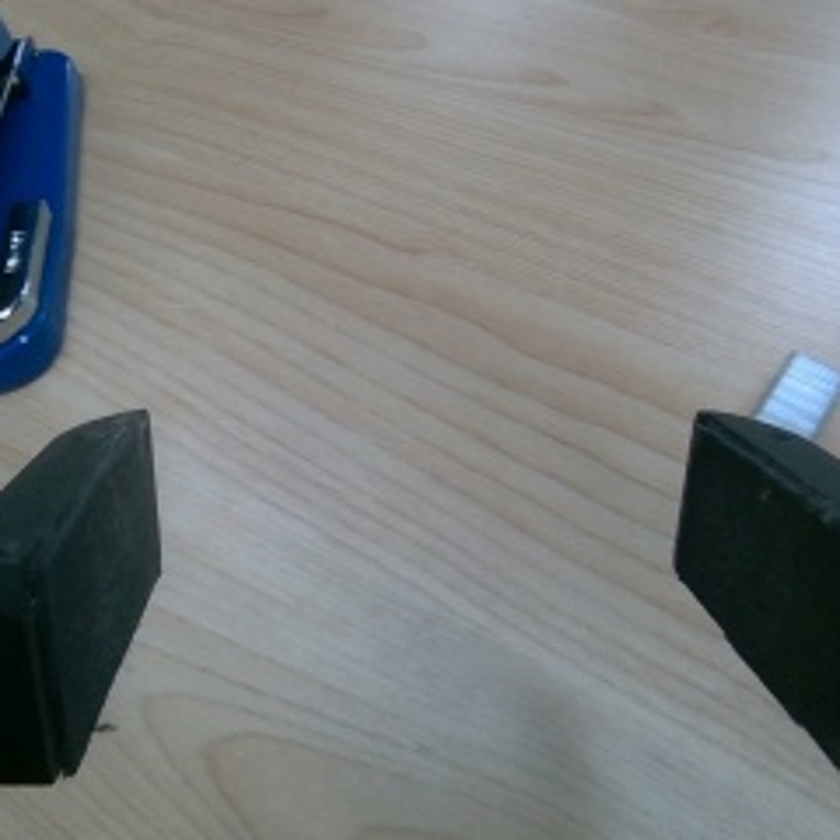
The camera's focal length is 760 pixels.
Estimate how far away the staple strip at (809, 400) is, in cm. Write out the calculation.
Real size ≈ 1.3 cm
Edges: (773, 383), (830, 411)
Size in pixels = √((830 − 773)² + (411 − 383)²) = 64 px
Distance = focal length × real size / size in pixels = 760 × 1.3 / 64 = 15.4 cm
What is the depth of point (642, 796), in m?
0.13
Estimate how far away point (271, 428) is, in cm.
17.5
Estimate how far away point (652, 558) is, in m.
0.15
